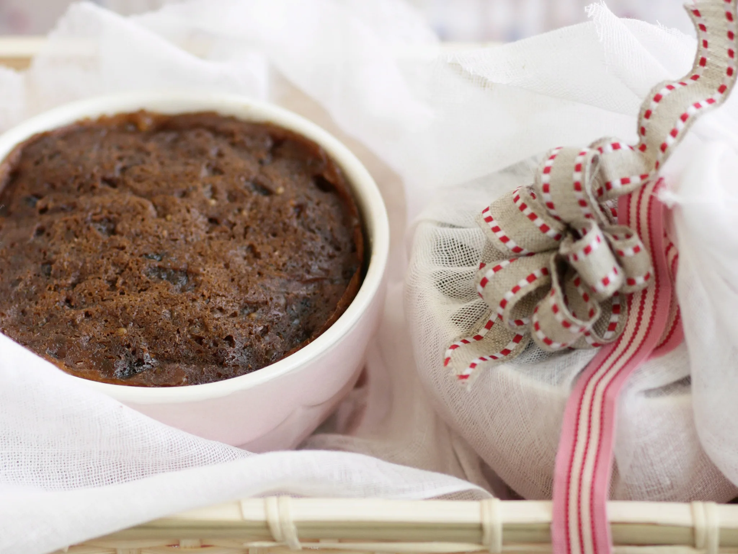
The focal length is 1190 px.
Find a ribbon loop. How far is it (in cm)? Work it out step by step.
Location: (560, 314)
Edge pixels: (559, 349), (561, 258)
Apparent size = √((561 - 559)² + (349 - 258)²) = 91 px
Physical size ≈ 3.0 cm
Depth = focal length × physical size / apparent size = 1190 × 3.0 / 91 = 39.2 cm
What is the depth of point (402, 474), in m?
0.405
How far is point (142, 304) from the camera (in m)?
0.440
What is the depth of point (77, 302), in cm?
44.3
